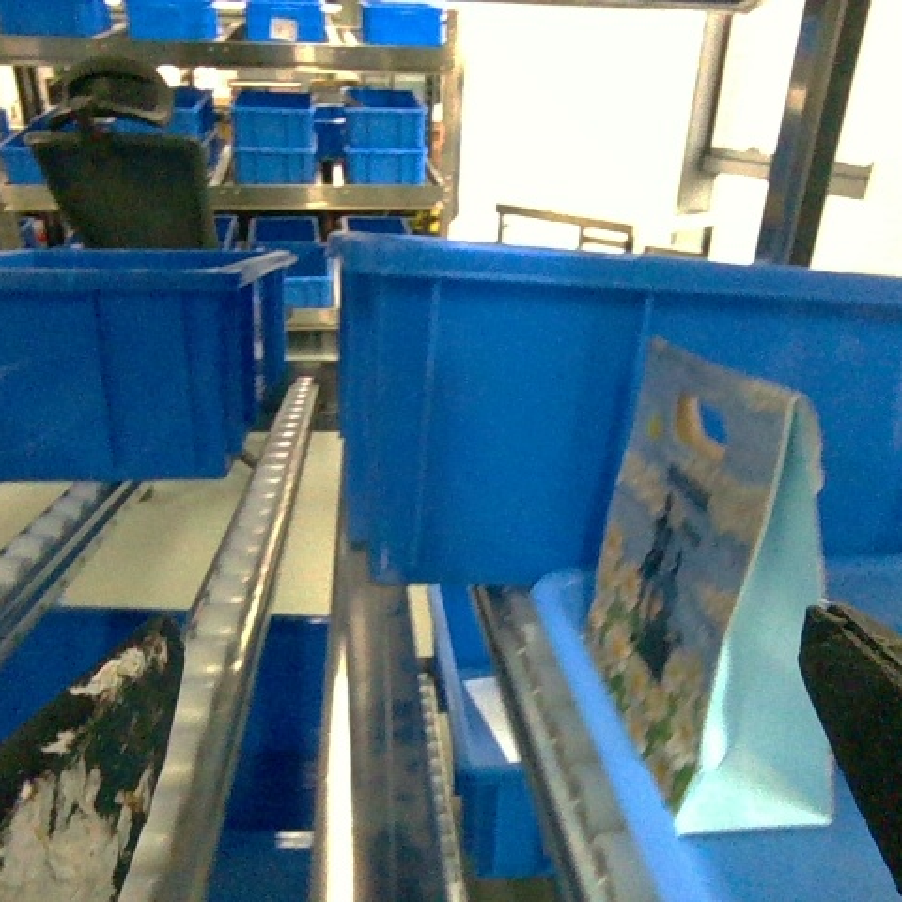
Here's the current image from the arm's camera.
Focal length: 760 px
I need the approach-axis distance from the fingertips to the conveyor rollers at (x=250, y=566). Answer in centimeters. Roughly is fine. 32 centimeters
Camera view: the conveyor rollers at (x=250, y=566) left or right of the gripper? left
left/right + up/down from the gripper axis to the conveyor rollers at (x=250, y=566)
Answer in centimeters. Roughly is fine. left by 13 centimeters, then down by 24 centimeters
